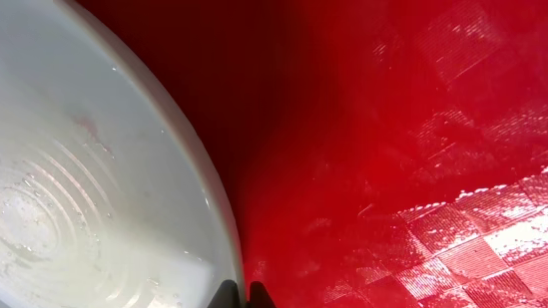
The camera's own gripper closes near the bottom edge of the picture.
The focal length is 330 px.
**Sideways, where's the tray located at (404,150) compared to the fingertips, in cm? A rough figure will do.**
Roughly 4 cm right.

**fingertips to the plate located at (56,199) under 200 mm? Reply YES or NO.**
YES.

